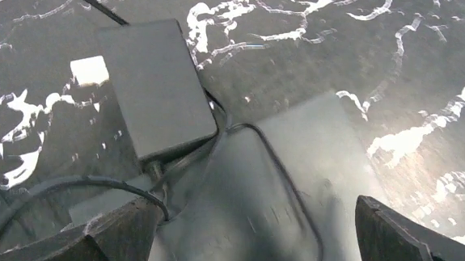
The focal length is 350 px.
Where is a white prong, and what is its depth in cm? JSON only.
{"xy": [88, 70], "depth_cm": 21.8}
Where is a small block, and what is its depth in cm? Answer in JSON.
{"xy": [156, 86], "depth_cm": 17.8}
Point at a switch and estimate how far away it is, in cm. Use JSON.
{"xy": [310, 142], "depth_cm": 19.0}
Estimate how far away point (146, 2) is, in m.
0.222
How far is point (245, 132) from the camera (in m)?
0.190
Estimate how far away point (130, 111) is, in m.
0.170
